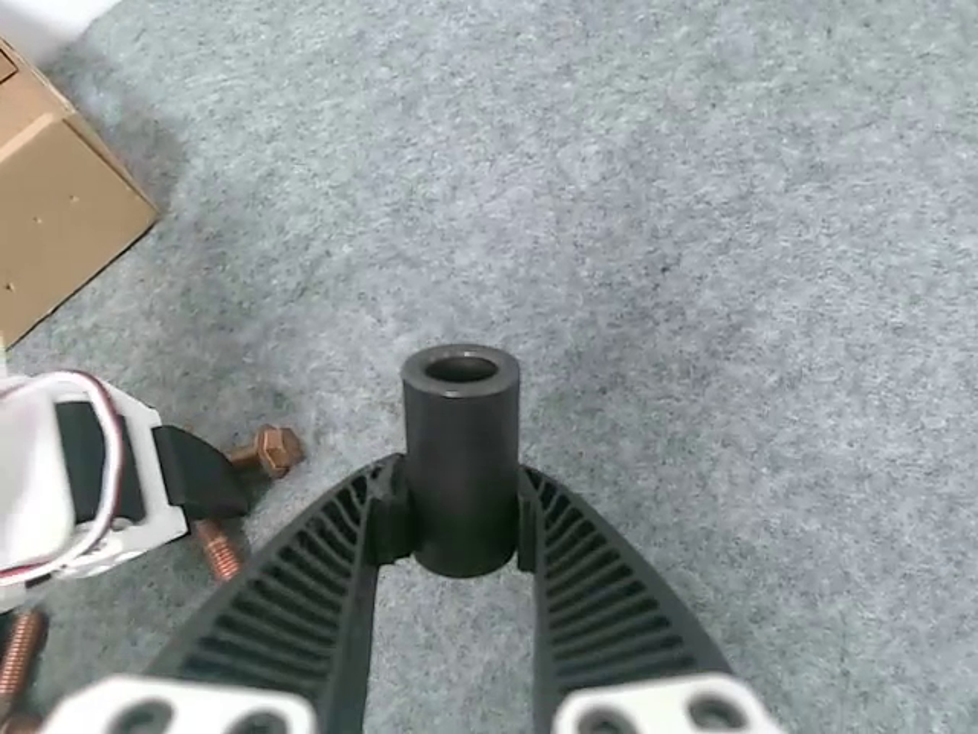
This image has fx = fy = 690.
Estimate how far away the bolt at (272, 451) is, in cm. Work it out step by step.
Real span ≈ 1.9 cm
Endpoints: (253, 467), (294, 434)
Span in pixels = √((294 − 253)² + (467 − 434)²) = 53 px
Depth = focal length × real span / span in pixels = 690 × 1.9 / 53 = 24.7 cm
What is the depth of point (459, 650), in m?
0.223
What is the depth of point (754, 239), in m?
0.270
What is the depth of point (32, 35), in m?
0.404
